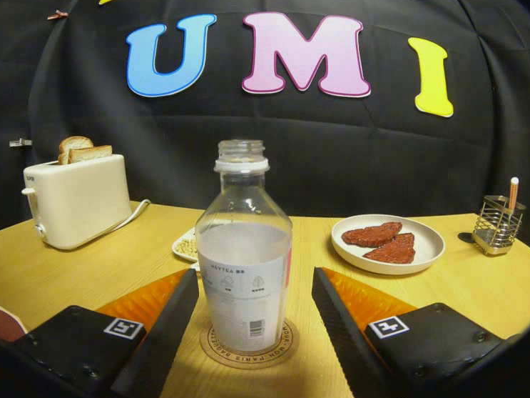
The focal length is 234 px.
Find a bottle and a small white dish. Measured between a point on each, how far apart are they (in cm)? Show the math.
Bottle: at (244, 250), depth: about 11.1 cm
Small white dish: at (184, 245), depth: about 34.2 cm
Offset across the image: about 13.8 cm
Depth offset = 34.2 - 11.1 = 23.1 cm
Distance = sqrt(offset across the image^2 + depth offset^2) = sqrt(13.8^2 + 23.1^2) = 26.9 cm
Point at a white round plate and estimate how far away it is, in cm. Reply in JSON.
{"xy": [425, 253], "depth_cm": 28.2}
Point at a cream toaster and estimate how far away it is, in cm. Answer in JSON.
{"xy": [78, 200], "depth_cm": 31.5}
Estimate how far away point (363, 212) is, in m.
0.598
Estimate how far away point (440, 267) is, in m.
0.252
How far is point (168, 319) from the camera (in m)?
0.084
